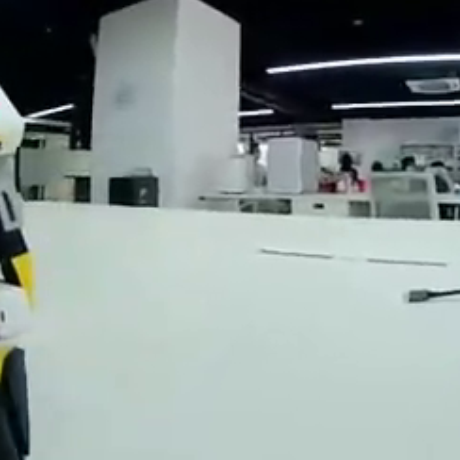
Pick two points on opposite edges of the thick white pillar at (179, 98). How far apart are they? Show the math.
Physical size ≈ 152.1 cm
Opposite edges: (95, 94), (238, 102)
Apparent size = √((238 − 95)² + (102 − 94)²) = 143 px
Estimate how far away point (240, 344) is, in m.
0.284
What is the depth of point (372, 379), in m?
0.217
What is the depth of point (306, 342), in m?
0.285
